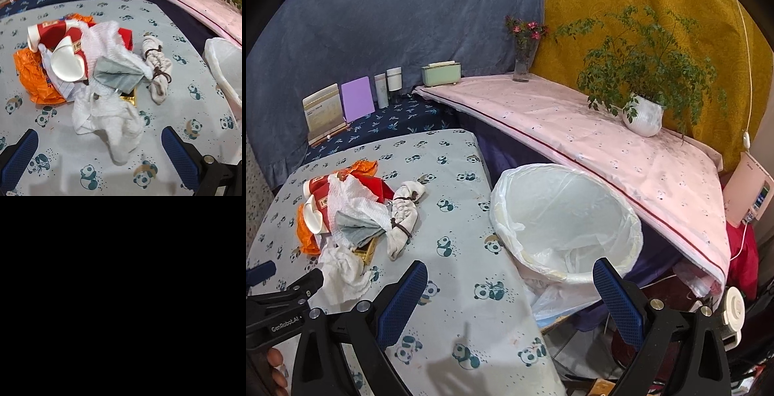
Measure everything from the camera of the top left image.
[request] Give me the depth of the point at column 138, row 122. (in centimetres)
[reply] I'd say 18.5 centimetres.
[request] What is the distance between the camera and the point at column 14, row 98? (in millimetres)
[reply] Maybe 211 millimetres.
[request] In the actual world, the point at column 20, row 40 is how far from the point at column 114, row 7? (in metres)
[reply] ~0.285 metres
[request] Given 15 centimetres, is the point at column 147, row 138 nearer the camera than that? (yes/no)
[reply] No
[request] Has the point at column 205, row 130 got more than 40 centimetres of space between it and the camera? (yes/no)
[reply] No
